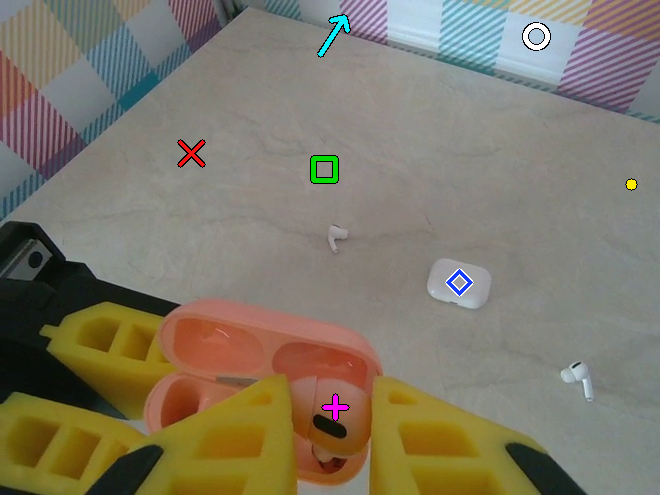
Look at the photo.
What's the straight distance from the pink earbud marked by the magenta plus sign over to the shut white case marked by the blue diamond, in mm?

Straight line: 332 millimetres.

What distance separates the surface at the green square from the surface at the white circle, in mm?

Looks like 316 millimetres.

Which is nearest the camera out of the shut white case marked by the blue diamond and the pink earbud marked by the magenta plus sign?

The closer one is the pink earbud.

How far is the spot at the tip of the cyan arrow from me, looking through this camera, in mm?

About 654 millimetres.

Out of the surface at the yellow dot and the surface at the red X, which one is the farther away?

The surface at the red X, I'd say.

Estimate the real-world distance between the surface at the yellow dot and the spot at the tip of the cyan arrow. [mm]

Roughly 481 millimetres.

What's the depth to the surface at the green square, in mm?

It's roughly 525 millimetres from the lens.

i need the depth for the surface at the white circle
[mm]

About 506 millimetres.

